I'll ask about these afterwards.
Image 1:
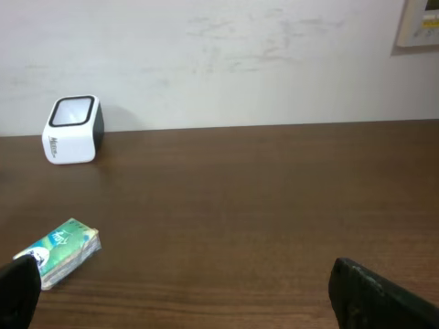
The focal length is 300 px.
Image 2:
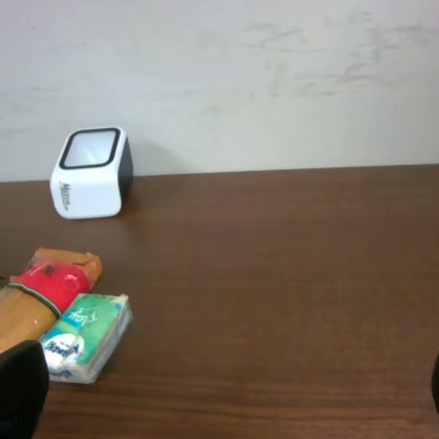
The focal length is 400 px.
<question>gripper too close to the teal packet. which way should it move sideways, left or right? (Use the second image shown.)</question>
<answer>Right</answer>
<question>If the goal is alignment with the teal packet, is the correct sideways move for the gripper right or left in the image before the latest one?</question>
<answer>Left</answer>
